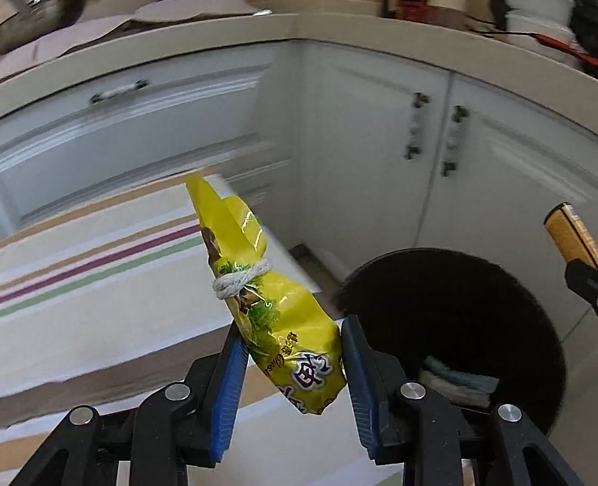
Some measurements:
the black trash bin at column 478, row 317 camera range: 380 millimeters
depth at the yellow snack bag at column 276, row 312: 103 millimeters
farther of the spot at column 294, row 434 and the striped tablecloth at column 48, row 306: the striped tablecloth at column 48, row 306
